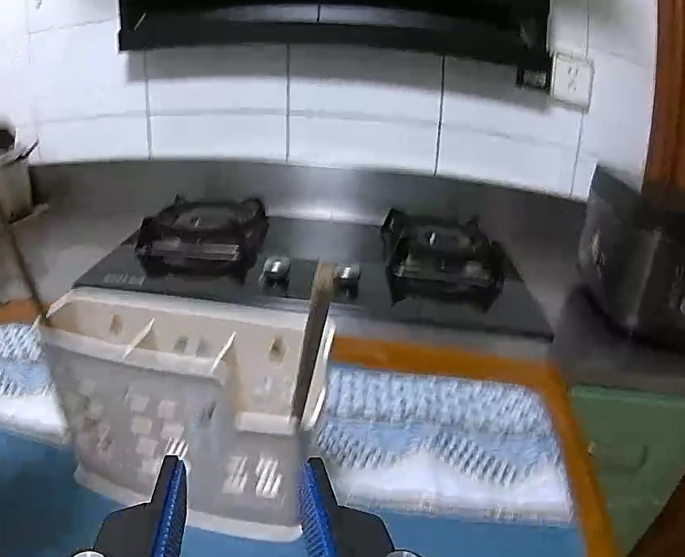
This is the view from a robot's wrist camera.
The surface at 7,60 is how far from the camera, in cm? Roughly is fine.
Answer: 99 centimetres.
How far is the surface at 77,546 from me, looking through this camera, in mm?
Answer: 276 millimetres.
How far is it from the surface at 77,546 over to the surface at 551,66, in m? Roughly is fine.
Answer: 1.10 metres.
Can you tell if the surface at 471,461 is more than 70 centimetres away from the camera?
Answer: No.
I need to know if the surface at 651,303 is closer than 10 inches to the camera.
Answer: No.
